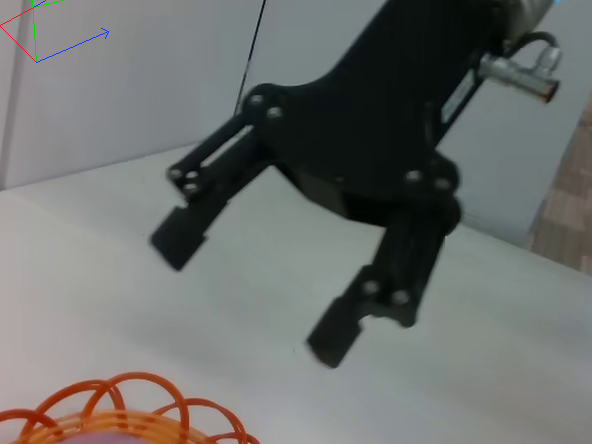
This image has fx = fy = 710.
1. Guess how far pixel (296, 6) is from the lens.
85.3cm
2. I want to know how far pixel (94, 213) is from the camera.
57.9cm
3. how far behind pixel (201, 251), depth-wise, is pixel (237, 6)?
22.5cm
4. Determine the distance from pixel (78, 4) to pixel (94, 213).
16.4cm
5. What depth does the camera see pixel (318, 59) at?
86.0cm
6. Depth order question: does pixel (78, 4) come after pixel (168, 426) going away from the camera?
yes
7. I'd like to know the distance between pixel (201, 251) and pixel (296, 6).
40.6cm
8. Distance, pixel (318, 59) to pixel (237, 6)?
12.1cm
